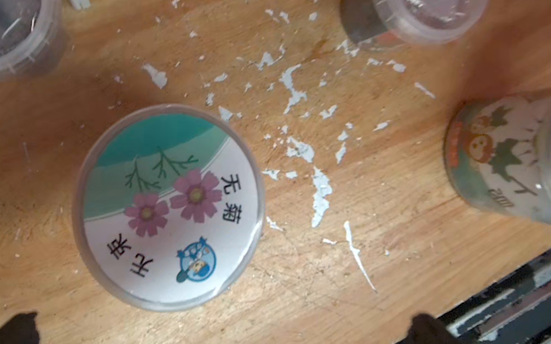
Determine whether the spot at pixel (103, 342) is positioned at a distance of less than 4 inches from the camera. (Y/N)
N

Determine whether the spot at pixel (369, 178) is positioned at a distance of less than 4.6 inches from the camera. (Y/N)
N

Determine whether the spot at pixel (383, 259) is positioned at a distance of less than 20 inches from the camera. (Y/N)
Y

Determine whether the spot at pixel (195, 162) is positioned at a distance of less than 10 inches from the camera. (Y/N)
Y

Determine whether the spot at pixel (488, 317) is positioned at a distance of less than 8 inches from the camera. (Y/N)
N

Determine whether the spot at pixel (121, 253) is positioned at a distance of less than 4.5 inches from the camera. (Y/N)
N

